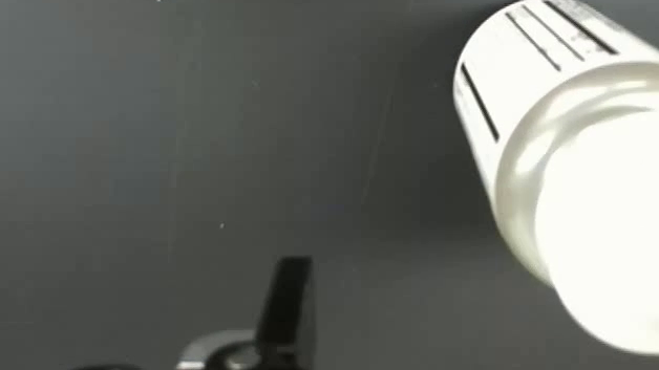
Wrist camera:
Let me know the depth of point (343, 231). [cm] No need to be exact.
24
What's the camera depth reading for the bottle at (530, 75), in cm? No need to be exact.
16
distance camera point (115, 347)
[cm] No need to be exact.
26
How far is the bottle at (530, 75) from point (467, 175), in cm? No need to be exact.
8
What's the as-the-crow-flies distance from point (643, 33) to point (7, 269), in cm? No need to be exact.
21
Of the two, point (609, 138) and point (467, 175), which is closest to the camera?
point (609, 138)
